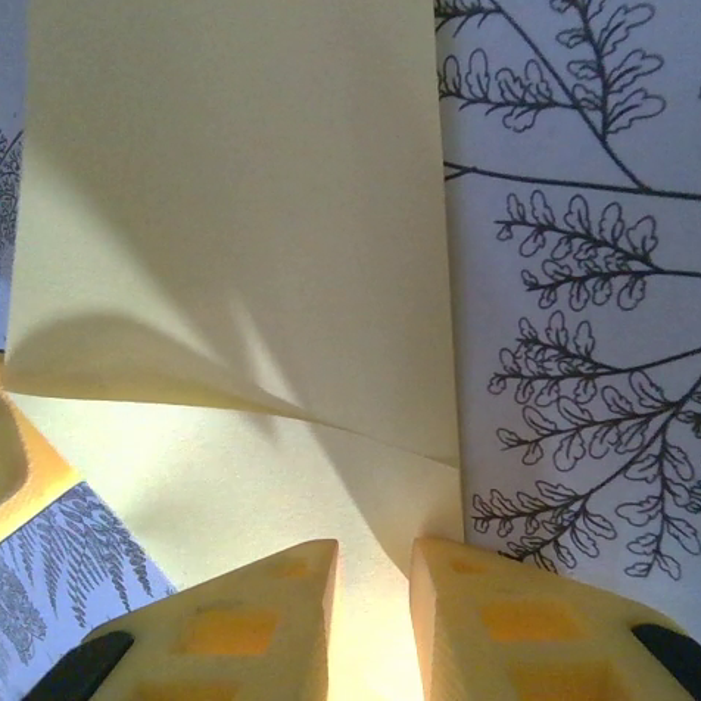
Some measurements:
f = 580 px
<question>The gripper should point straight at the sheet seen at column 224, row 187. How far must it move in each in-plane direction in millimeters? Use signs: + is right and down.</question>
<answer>(-26, -55)</answer>
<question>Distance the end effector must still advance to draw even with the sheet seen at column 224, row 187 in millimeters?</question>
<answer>30</answer>
